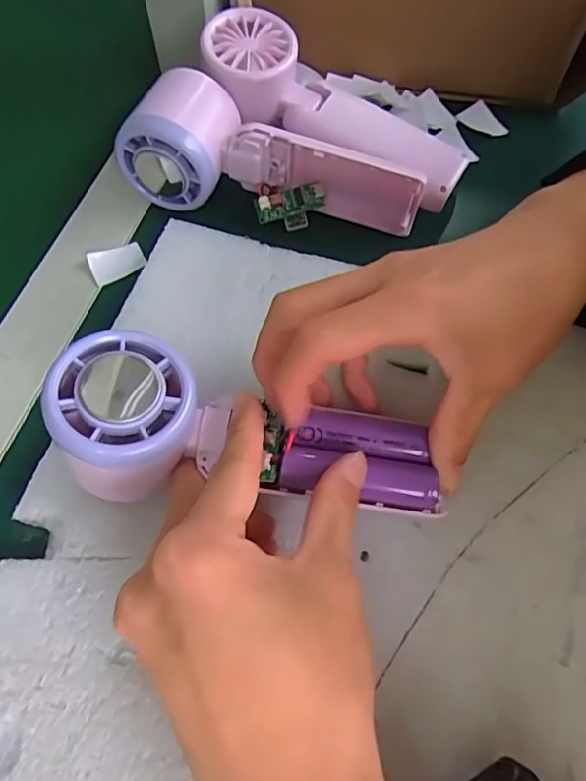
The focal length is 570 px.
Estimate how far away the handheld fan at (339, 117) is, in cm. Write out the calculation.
Edges: (204, 25), (444, 204)
True size: about 17.4 cm
Size in the image = sqrt((444 - 204)^2 + (204 - 25)^2) = 299 px
Distance = focal length * true size / size in the image = 570 * 17.4 / 299 = 33.2 cm
